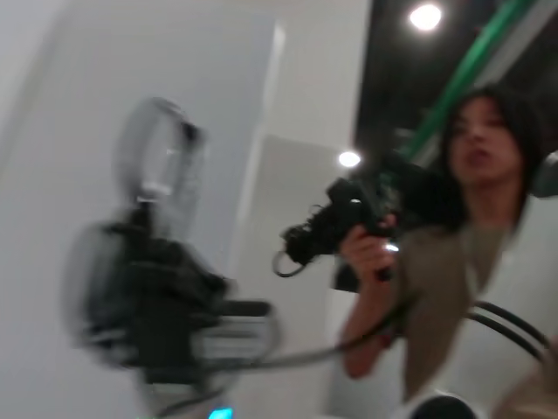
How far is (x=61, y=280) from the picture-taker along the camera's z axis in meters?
0.761

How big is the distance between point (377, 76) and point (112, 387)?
3.729m

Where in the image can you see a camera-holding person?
(471, 219)

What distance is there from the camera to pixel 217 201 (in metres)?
0.835

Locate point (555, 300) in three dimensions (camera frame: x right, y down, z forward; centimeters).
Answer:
(44.3, 14.6, 86.6)

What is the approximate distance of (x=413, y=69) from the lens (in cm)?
389.6

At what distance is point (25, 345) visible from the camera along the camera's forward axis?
2.363ft

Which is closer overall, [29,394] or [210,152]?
[29,394]

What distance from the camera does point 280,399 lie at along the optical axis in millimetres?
1459

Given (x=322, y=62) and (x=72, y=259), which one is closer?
(x=72, y=259)

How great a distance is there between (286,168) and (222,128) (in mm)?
867

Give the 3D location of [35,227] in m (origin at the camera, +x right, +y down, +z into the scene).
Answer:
(-0.355, 0.027, 0.779)

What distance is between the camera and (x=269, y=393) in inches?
57.40

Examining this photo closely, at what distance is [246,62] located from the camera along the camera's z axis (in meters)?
0.950

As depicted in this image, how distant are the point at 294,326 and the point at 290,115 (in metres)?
0.727

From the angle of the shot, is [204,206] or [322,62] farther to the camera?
[322,62]

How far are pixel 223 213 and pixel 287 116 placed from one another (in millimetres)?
1055

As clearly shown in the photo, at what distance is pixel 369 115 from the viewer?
425.8 centimetres
